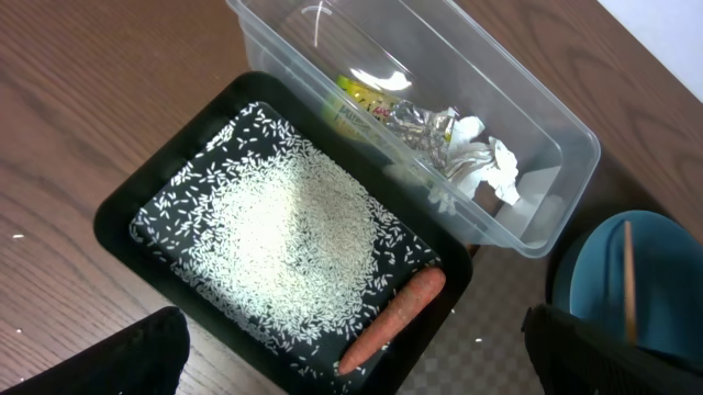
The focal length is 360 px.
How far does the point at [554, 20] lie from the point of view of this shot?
452mm.
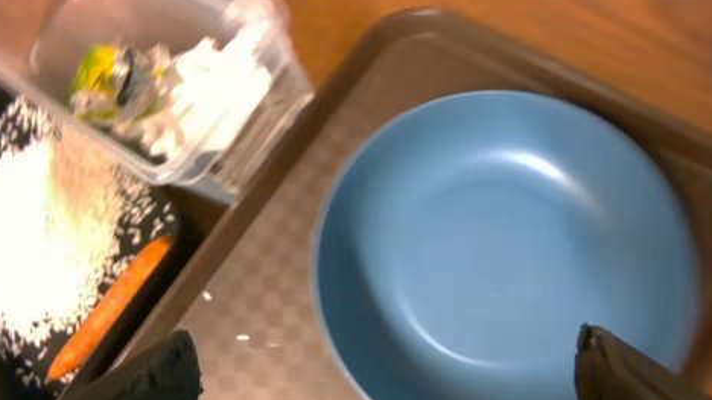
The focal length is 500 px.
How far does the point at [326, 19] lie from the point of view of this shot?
402mm.
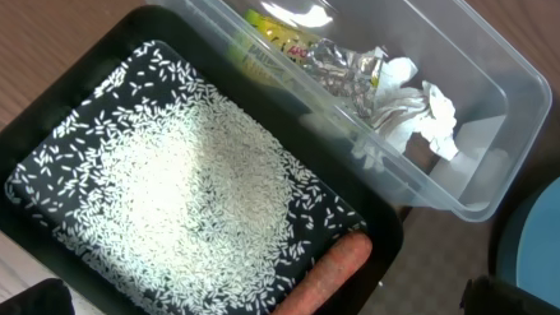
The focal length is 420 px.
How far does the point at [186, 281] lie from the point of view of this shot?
313mm.
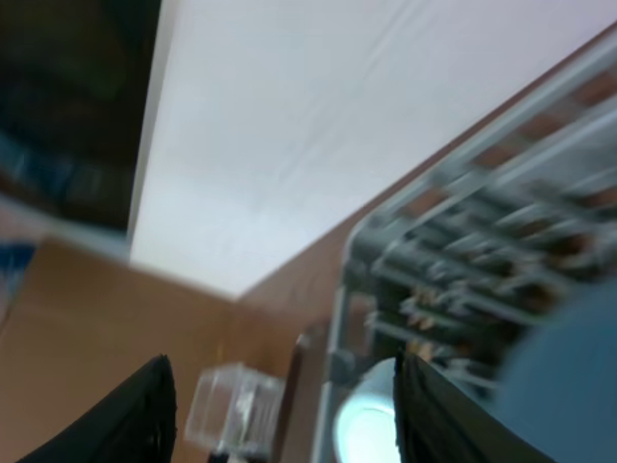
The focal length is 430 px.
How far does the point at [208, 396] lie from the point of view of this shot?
928mm.
